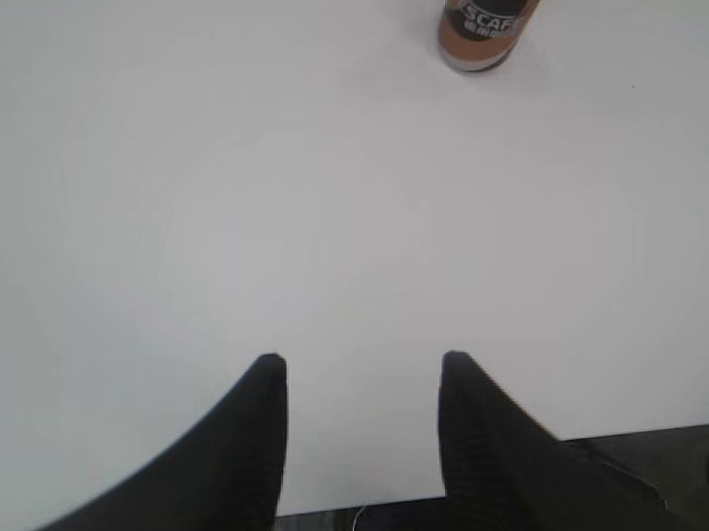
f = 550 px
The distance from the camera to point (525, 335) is 0.37 meters.
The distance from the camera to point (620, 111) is 0.41 meters.
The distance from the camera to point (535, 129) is 0.40 meters.
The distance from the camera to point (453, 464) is 0.11 meters.
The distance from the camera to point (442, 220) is 0.38 meters.
